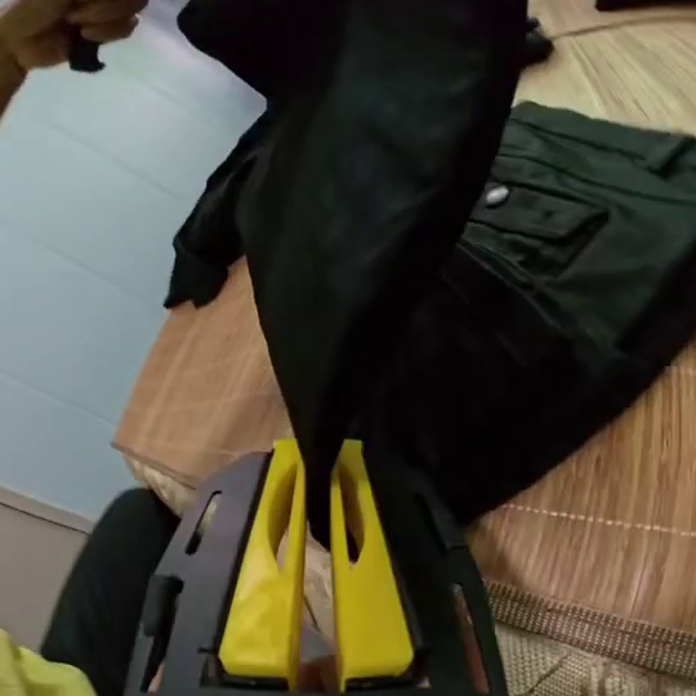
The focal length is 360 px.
What distance separates the spot at pixel (258, 578) from the spot at pixel (502, 257) (centimeters)? Answer in JSON. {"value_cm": 20.9}
What is the direct line distance between the spot at pixel (63, 397) and the spot at pixel (53, 398) (centimeters)? Answer in JSON. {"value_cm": 4.3}
Which one is closer up, the spot at pixel (502, 257) or the spot at pixel (410, 627)? Answer in JSON. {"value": "spot at pixel (410, 627)"}
The spot at pixel (258, 578) closer than 11 cm to the lens? Answer in JSON. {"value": true}
If I'm looking through this camera, how far away is the spot at pixel (53, 398) (centimeters)? Answer in JSON. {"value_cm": 110.6}
